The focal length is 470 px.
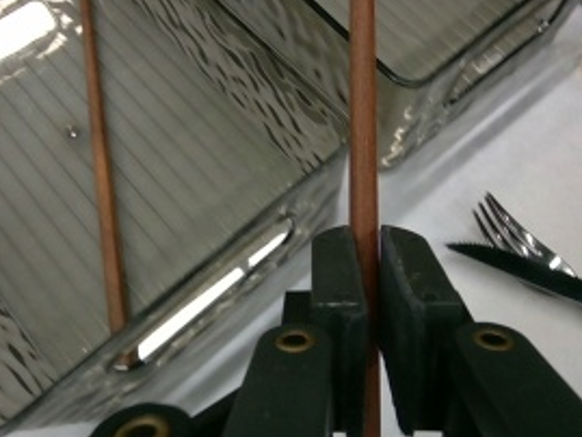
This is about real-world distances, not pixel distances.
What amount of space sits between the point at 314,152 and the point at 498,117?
0.372 feet

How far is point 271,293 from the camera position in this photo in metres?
0.23

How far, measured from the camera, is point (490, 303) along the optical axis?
0.715 ft

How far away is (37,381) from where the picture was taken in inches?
7.67

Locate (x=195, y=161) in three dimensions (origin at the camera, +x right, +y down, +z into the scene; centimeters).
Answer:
(-4.9, -3.0, 25.1)

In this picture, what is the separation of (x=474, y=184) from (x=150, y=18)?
8.10 inches

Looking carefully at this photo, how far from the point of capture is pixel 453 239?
231mm

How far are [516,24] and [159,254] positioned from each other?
19.4 cm

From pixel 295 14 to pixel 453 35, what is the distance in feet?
0.40

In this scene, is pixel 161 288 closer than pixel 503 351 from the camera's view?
No

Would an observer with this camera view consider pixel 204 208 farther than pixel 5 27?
No

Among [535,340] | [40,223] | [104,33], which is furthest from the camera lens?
[104,33]

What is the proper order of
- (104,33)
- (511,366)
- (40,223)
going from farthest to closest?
1. (104,33)
2. (40,223)
3. (511,366)

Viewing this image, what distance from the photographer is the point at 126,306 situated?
223 mm

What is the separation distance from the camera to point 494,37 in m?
0.19

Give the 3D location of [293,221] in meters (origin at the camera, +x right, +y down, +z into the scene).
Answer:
(0.001, 0.001, 0.187)

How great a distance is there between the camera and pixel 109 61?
27.5 centimetres

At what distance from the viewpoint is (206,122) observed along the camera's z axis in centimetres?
25.9

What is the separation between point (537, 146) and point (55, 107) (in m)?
0.27

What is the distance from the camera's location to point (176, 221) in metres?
0.24

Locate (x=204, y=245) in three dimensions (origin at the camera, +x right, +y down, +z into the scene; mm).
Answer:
(-42, 13, 234)

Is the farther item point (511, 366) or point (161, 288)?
point (161, 288)

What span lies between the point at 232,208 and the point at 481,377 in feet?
0.62
